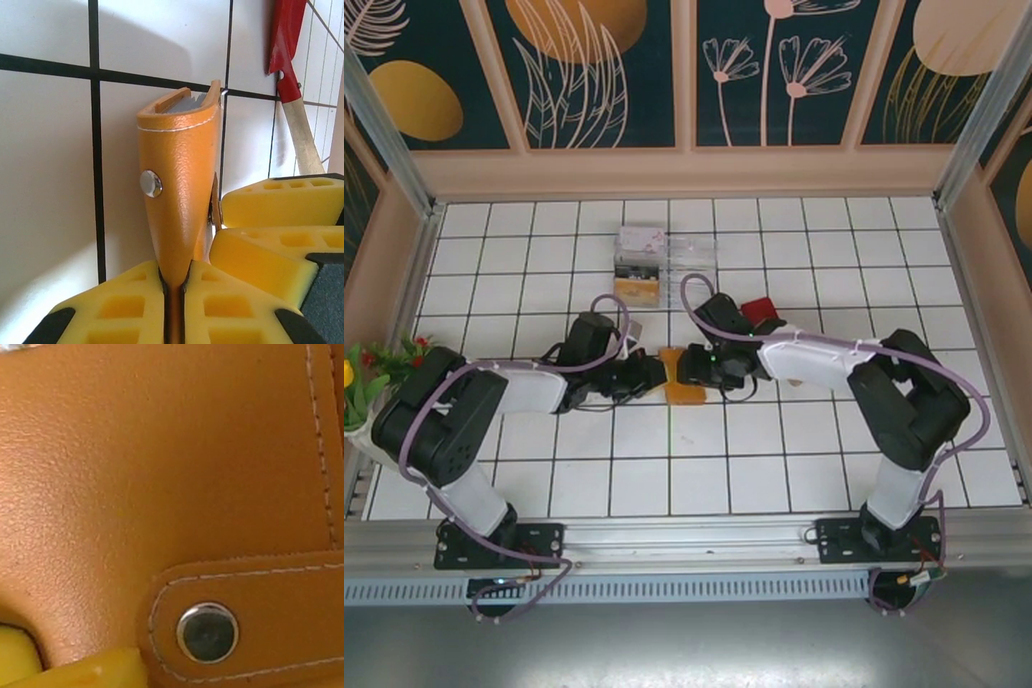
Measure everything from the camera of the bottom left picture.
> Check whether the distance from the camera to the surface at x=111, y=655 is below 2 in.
No
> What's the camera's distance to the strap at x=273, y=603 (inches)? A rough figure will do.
Approximately 3 in.
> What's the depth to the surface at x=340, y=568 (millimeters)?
I'd estimate 85 mm.
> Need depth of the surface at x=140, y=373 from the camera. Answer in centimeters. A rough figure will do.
I'd estimate 9 cm.
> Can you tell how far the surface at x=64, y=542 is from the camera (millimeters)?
98 mm.
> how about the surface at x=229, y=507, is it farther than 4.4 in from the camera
No
